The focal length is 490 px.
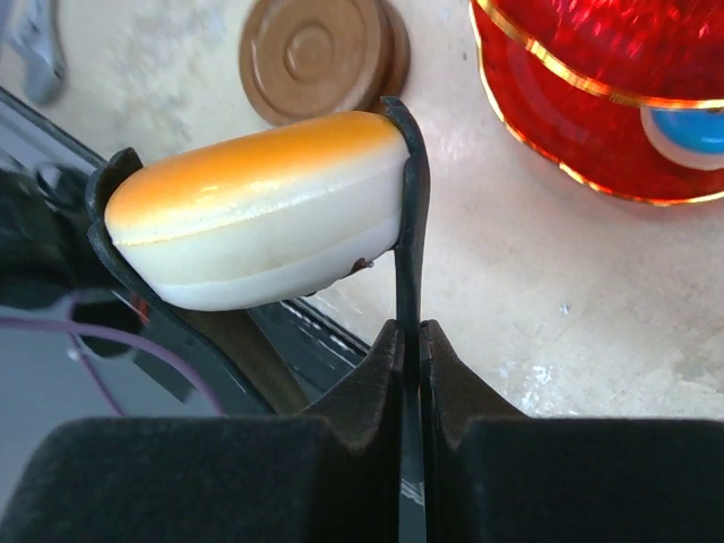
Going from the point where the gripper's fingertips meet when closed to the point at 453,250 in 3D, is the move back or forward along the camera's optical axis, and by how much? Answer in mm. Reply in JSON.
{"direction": "forward", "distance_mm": 184}

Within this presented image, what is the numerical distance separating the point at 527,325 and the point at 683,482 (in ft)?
0.976

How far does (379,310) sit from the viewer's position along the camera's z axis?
358mm

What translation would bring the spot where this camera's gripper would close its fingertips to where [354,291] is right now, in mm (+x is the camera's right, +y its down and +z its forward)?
(-20, -3, 218)

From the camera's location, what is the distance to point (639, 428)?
0.032 m

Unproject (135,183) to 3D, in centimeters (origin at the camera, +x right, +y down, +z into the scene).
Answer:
(-4.3, -1.7, 10.0)

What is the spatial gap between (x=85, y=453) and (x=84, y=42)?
21.31 inches

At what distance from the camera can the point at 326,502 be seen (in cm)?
3.8

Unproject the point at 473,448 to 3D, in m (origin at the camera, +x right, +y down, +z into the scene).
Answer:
(0.008, 0.012, 0.033)

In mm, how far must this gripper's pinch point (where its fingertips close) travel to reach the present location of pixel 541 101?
193

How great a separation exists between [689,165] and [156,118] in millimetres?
408

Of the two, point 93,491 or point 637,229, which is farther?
point 637,229

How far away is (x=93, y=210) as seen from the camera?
107mm

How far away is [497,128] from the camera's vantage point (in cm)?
31.6

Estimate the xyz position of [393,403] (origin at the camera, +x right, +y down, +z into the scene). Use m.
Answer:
(0.006, 0.024, 0.089)

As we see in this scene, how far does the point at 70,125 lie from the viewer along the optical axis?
0.486m

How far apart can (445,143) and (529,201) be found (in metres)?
0.071

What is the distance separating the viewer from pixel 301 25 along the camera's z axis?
339 millimetres

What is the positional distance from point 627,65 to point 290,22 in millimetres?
250

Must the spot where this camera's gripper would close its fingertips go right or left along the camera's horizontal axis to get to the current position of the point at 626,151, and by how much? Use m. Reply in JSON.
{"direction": "right", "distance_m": 0.136}

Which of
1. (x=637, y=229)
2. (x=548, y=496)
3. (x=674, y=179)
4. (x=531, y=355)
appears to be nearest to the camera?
(x=548, y=496)

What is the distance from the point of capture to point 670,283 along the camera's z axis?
27.5 centimetres

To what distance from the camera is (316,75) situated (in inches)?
13.22

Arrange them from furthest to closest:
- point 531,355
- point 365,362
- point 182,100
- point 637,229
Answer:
point 182,100 > point 531,355 > point 637,229 > point 365,362

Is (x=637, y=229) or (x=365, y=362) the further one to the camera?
(x=637, y=229)

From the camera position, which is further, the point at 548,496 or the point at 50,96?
the point at 50,96

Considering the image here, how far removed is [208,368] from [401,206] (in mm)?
360
